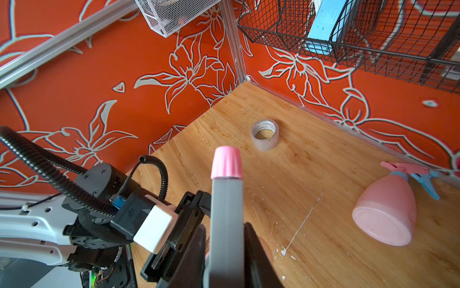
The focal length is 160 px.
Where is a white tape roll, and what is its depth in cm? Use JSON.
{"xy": [264, 144], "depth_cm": 51.7}
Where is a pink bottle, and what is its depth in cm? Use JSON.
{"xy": [384, 211], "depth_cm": 28.7}
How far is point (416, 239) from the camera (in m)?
0.318
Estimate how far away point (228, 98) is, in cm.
75.8
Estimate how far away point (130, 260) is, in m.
0.458
